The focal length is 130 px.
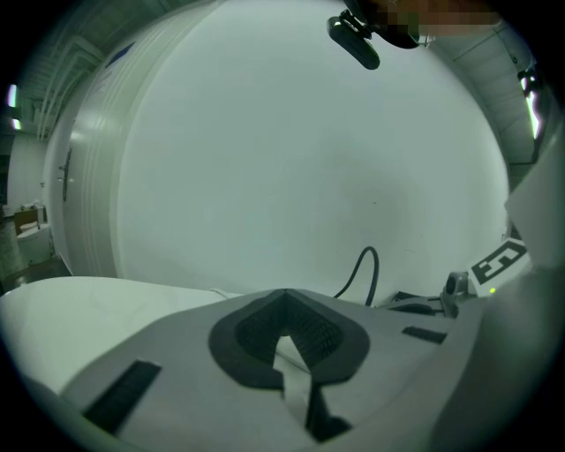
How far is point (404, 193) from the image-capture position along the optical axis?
0.23 metres

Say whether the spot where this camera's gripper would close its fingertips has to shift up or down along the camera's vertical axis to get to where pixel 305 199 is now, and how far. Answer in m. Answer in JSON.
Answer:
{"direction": "up", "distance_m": 0.103}

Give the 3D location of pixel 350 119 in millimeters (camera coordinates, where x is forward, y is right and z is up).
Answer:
(204, 129, 208)

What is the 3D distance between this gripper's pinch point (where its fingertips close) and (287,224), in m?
0.16

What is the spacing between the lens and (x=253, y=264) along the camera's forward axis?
10.85 inches

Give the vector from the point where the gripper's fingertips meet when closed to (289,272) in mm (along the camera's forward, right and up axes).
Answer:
(176, 3, -50)

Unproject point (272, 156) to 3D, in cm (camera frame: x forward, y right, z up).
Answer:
(22.2, -2.1, 12.4)

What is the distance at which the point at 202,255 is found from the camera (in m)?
0.27

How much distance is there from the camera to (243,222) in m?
0.25

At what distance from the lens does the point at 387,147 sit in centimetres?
21.2

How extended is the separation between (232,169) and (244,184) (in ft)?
0.13

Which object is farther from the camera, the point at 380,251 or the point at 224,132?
the point at 380,251

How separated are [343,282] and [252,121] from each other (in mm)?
405

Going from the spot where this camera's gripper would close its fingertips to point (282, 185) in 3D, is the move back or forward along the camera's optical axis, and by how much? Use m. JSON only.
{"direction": "forward", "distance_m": 0.124}

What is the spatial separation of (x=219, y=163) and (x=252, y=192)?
8.4 centimetres

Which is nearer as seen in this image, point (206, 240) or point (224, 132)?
point (224, 132)

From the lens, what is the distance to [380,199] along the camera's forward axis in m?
0.24

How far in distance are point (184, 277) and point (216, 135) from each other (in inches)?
13.35

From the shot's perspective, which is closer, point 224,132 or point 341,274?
point 224,132

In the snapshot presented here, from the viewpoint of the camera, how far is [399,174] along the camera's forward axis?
8.76 inches

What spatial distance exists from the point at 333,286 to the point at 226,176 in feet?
1.13

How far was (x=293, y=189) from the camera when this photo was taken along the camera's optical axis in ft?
0.78

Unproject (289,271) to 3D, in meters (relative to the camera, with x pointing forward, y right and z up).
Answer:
(0.285, 0.011, -0.101)

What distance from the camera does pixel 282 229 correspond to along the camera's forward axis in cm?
25.7

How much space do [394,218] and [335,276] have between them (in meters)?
0.19
